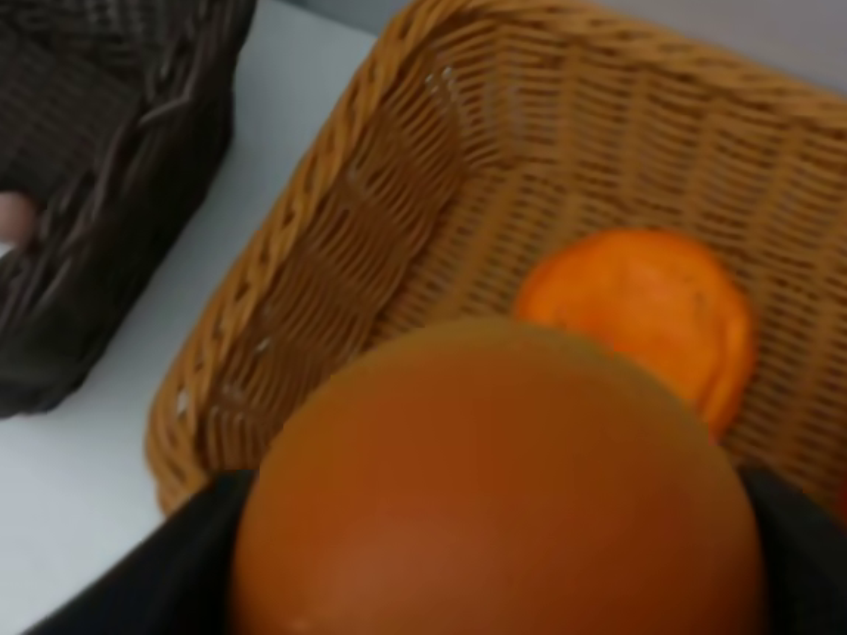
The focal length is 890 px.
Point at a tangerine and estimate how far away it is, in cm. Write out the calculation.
Pixel: (642, 310)
Edges: (560, 251), (751, 367)
Size in the image = sqrt((751 - 560)^2 + (367 - 251)^2) = 223 px
Actual size: about 6.4 cm
Depth = focal length * actual size / size in the image = 890 * 6.4 / 223 = 25.5 cm
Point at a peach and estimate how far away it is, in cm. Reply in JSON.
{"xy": [495, 493], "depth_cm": 8.4}
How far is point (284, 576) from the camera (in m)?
0.087
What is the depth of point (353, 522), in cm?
8.5
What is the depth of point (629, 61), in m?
0.288
